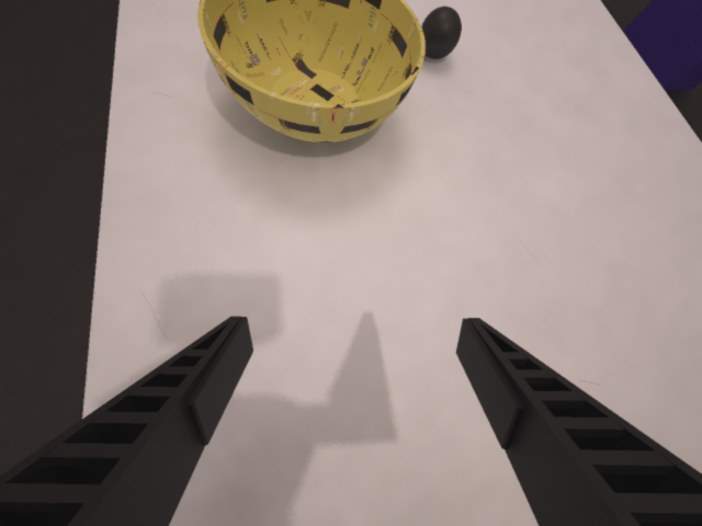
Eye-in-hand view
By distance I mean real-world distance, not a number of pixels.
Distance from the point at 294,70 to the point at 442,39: 15.4 cm
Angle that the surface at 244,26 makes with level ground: 64 degrees
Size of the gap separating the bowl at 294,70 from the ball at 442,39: 6.2 cm
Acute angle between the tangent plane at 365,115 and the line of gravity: 5 degrees
